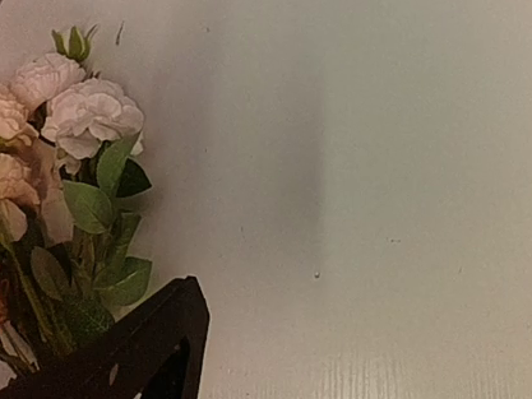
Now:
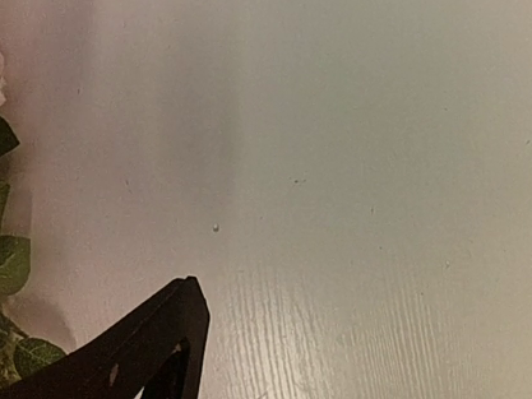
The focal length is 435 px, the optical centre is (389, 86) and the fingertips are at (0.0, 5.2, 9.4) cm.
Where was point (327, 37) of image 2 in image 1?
[418, 112]
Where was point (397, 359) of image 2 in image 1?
out of view
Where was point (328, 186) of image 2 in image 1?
[419, 246]
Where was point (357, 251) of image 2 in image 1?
[444, 307]
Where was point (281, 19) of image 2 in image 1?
[376, 95]
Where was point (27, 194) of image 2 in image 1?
[154, 229]
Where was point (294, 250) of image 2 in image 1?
[386, 301]
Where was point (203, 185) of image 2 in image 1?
[308, 237]
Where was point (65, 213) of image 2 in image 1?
[186, 250]
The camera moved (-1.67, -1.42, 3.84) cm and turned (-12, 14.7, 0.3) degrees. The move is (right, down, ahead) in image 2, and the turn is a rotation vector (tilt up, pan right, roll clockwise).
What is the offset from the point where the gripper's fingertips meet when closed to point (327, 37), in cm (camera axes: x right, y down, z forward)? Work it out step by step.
In image 1: (418, 112)
Lens distortion: too large to triangulate
Estimated depth ≈ 32.0 cm
Right of the camera = (x − centre x) × depth ÷ focal length = (327 − 389) × 32.0 ÷ 435 = -4.6 cm
Down from the camera = (y − centre y) × depth ÷ focal length = (37 − 86) × 32.0 ÷ 435 = -3.6 cm
From the fingertips = (right, down, depth) − fingertips = (-4.6, -3.6, 32.0) − (0.0, 5.2, 9.4) = (-4.6, -8.8, 22.6) cm
Between the fingers? no
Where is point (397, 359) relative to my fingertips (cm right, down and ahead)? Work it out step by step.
In image 1: out of view, so can't triangulate
Estimated depth ≈ 27.2 cm
Right of the camera ≈ 0.5 cm
Down from the camera ≈ 19.8 cm
From the fingertips = (right, down, depth) − fingertips = (0.5, 19.8, 27.2) − (0.0, 5.2, 9.4) = (0.5, 14.6, 17.8) cm
Between the fingers? no
